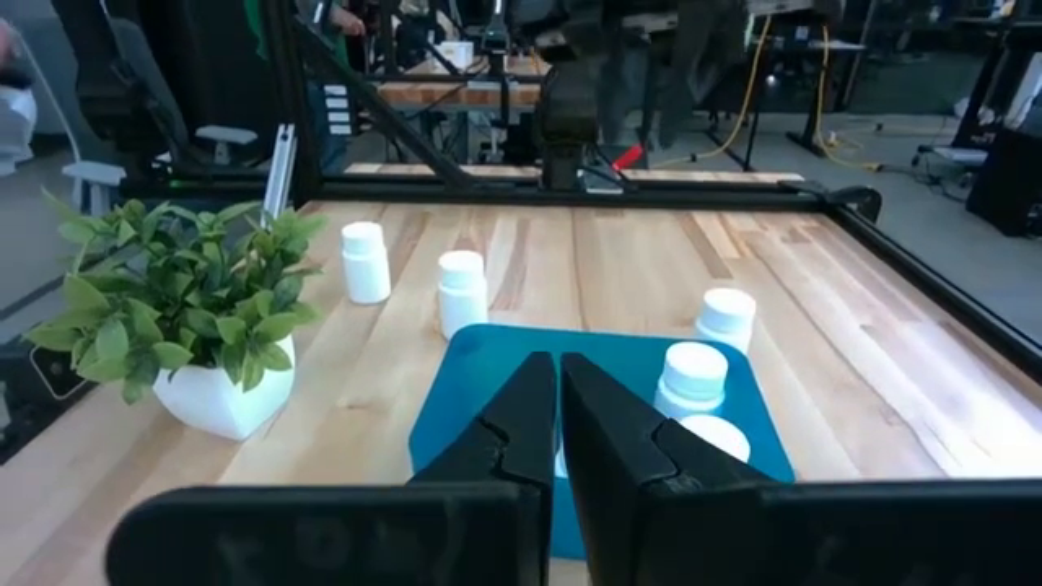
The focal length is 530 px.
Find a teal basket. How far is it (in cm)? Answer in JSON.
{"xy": [490, 349], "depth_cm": 35.4}
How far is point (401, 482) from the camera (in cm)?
32.5
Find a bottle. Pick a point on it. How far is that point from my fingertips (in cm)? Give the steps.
Where the fingertips would meet: at (568, 379), depth ≈ 10.9 cm
Bottle: at (363, 251), depth ≈ 48.3 cm
Forward = object depth − fingertip depth = 48.3 − 10.9 = 37.4 cm
Right of the fingertips ≈ -15.0 cm
Down from the fingertips ≈ -5.3 cm
Total distance = √(forward² + right² + down²) = √(37.4² + (-15.0)² + (-5.3)²) = 40.6 cm
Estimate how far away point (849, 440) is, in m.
0.356
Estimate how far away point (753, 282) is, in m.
0.553
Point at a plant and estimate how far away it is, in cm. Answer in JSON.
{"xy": [183, 301], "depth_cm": 30.2}
